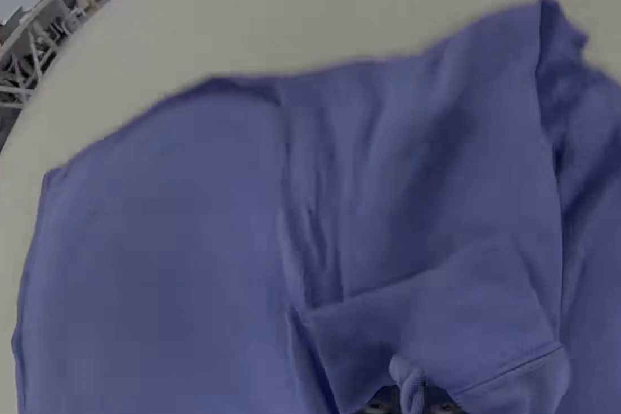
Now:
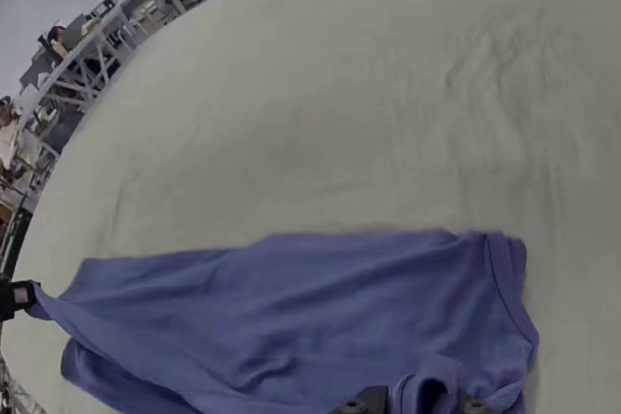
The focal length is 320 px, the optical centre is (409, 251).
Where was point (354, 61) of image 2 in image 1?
[352, 13]
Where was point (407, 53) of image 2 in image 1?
[438, 4]
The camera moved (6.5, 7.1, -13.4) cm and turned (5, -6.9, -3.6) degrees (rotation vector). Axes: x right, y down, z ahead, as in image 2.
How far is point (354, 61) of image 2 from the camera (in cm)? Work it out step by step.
Match in image 1: (352, 13)
Lens distortion: too large to triangulate
Estimated depth ≈ 37.2 cm
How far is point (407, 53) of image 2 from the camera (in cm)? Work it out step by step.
Match in image 1: (438, 4)
Lens distortion: too large to triangulate
Estimated depth ≈ 35.7 cm
